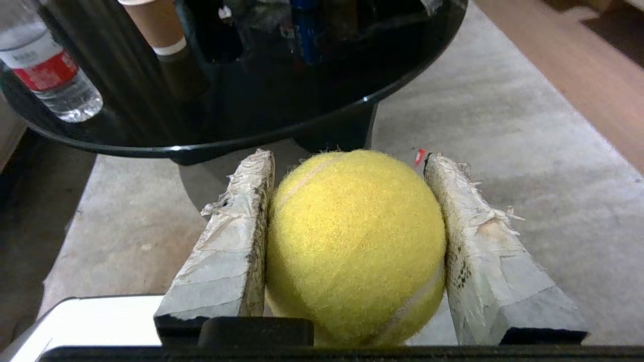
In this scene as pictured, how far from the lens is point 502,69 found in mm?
1116

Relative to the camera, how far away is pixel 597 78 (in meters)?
1.052

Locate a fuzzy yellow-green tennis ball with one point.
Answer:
[355, 242]

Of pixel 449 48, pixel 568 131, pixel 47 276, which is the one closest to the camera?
pixel 47 276

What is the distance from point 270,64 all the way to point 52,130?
1.091ft

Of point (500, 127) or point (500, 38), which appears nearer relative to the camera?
point (500, 127)

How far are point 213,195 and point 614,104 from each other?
1242 millimetres

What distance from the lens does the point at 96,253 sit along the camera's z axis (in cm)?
83.3

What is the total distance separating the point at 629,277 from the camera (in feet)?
2.207

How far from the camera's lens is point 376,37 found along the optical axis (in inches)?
20.80

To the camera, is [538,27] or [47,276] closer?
[47,276]

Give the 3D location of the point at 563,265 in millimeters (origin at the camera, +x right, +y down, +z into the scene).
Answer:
(531, 184, 698)

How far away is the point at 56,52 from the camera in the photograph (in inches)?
15.99

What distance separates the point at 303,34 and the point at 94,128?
0.357 m

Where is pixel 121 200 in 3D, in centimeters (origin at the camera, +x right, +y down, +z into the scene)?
(-58.4, 5.5, 92.8)

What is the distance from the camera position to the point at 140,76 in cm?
53.0

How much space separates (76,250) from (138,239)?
0.169 meters

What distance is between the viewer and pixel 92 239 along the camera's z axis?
33.83 inches
